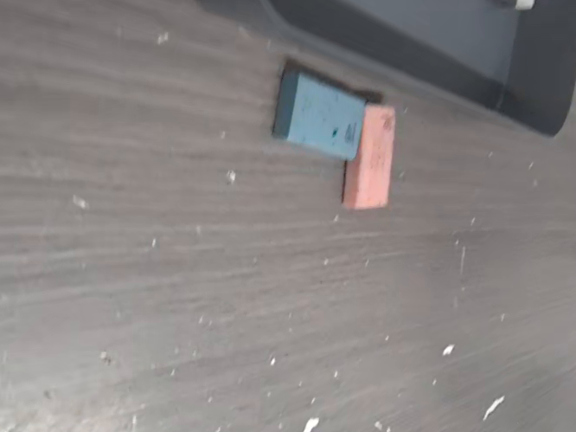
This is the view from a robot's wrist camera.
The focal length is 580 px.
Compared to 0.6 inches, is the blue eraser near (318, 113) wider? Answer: yes
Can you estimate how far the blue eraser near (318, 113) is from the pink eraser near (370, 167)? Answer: 1.8 inches
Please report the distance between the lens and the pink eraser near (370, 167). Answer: 10.7 inches
